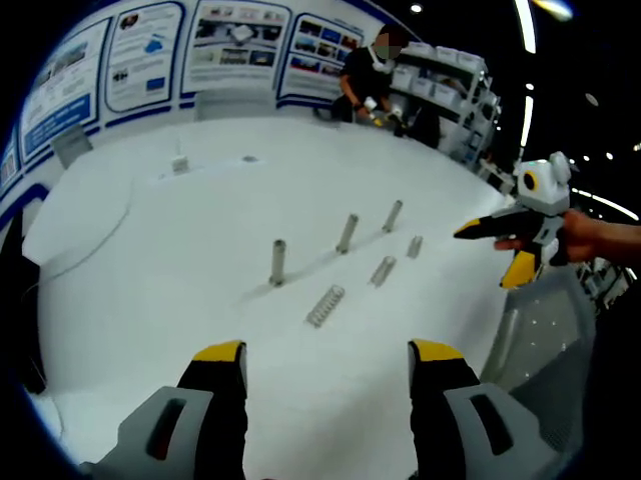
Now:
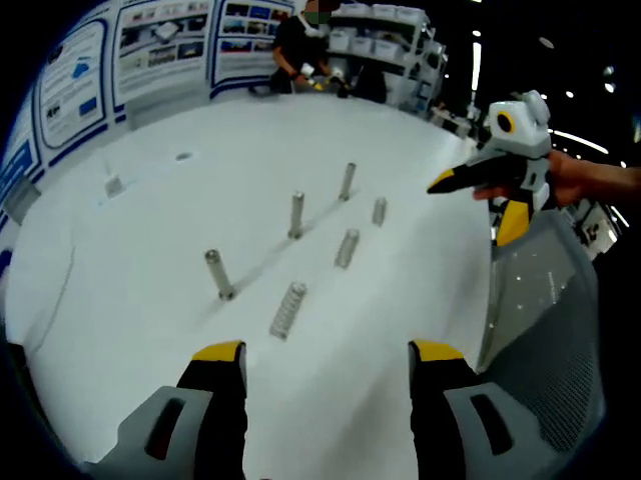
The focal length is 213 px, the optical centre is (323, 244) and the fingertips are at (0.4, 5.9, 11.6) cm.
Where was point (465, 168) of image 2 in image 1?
[490, 219]
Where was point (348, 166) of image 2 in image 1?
[395, 203]
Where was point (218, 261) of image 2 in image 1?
[283, 250]
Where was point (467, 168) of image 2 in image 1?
[492, 219]
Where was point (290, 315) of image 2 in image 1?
[326, 310]
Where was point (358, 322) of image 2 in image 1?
[380, 330]
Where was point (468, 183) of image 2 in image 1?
[490, 233]
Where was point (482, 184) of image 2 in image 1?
[502, 235]
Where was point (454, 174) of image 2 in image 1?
[479, 223]
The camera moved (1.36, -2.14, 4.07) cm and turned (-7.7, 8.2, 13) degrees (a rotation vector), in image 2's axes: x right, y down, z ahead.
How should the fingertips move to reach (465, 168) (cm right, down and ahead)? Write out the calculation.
Same point in image 1: (490, 219)
Lens distortion: too large to triangulate
Depth ≈ 20.9 cm
Right of the camera ≈ 17.5 cm
Down from the camera ≈ -9.5 cm
Offset = (right, down, depth) - fingertips = (17.5, -9.5, 20.9) - (0.4, 5.9, 11.6) = (17.1, -15.4, 9.3) cm
Is that point where the fingertips would close? no
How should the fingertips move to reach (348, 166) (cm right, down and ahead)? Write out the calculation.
Same point in image 1: (395, 203)
Lens distortion: small
With the camera's turn undone = (395, 203) rotated by (7.7, -8.2, -13) degrees = (351, 162)
Shift in y = 162 - 166 = -4 px, too small to triangulate
Depth ≈ 27.7 cm
Right of the camera ≈ 3.3 cm
Down from the camera ≈ -10.8 cm
Offset = (right, down, depth) - fingertips = (3.3, -10.8, 27.7) - (0.4, 5.9, 11.6) = (2.9, -16.7, 16.1) cm
Is that point where the fingertips would close? no
